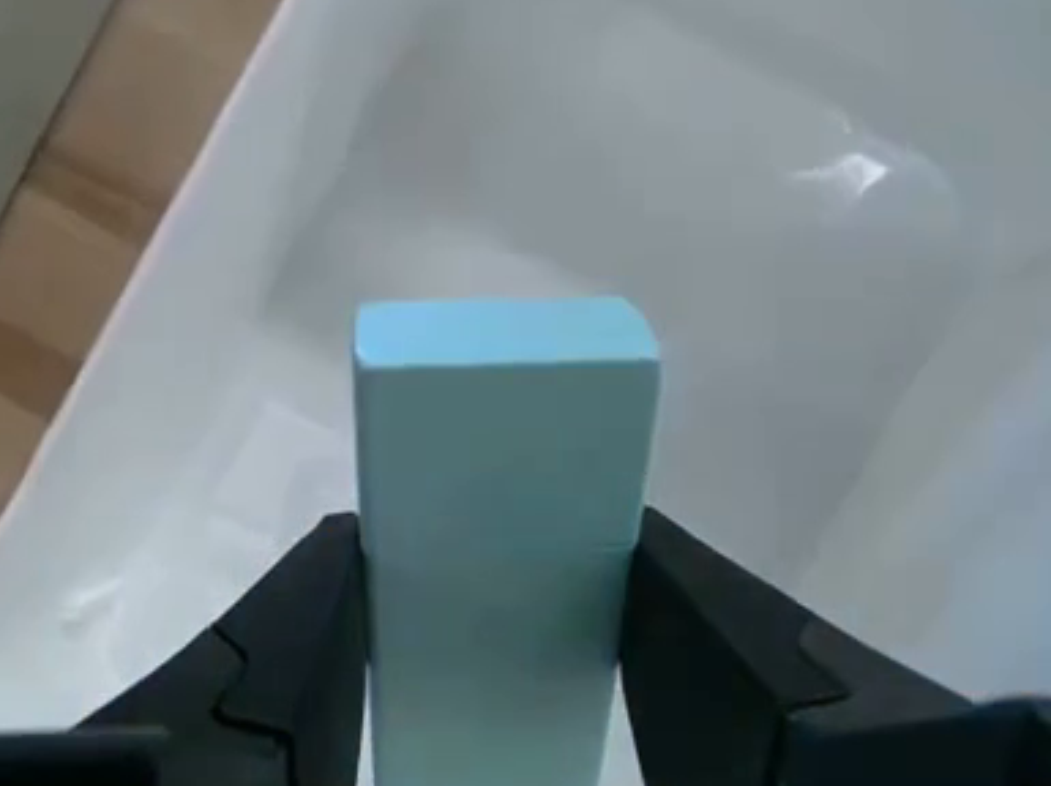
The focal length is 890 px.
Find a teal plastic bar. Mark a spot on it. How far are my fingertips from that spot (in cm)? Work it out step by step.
Where the fingertips would meet: at (484, 549), depth ~ 10.9 cm
Teal plastic bar: at (506, 386), depth ~ 8.3 cm
Forward = object depth - fingertip depth = 8.3 - 10.9 = -2.6 cm
Right of the fingertips ~ 0.0 cm
Down from the fingertips ~ -2.0 cm
Distance = sqrt(forward**2 + right**2 + down**2) = sqrt((-2.6)**2 + 0.0**2 + (-2.0)**2) = 3.3 cm
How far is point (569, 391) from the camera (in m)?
0.084
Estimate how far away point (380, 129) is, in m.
0.190
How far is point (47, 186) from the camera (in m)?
0.200
